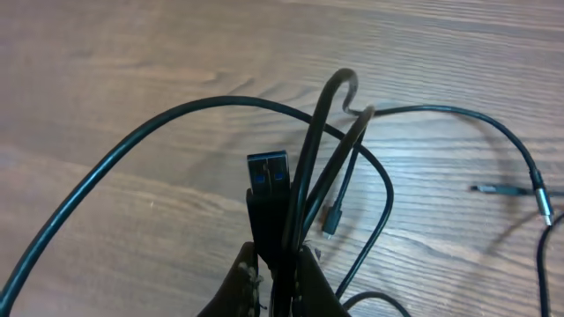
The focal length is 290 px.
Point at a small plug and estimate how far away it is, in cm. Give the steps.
Position in the image: (333, 215)
Edge pixels: (325, 237), (338, 206)
Apparent span = √((338 - 325)² + (237 - 206)²) = 34 px
Actual span ≈ 3.1 cm
Distance = focal length × actual span / apparent span = 290 × 3.1 / 34 = 26.4 cm
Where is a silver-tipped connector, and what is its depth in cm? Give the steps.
Position in the image: (543, 201)
Edge pixels: (539, 187), (549, 225)
Apparent span = √((549 - 539)² + (225 - 187)²) = 39 px
Actual span ≈ 3.4 cm
Distance = focal length × actual span / apparent span = 290 × 3.4 / 39 = 25.3 cm
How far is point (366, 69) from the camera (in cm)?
27.9
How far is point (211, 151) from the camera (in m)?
0.28
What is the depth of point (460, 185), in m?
0.26
